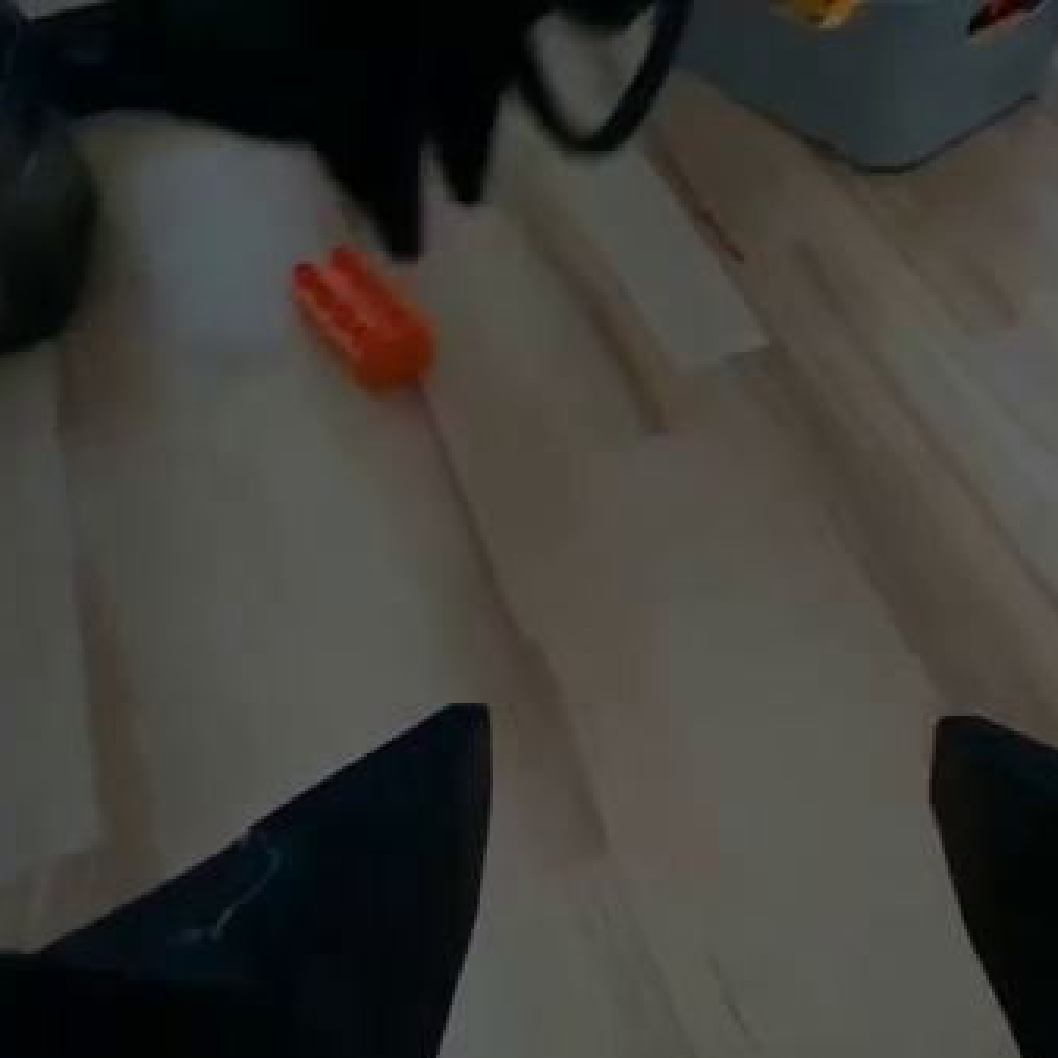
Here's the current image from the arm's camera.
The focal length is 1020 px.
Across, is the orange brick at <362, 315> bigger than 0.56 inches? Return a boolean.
true
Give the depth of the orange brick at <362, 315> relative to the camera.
I'd say 15.6 inches.
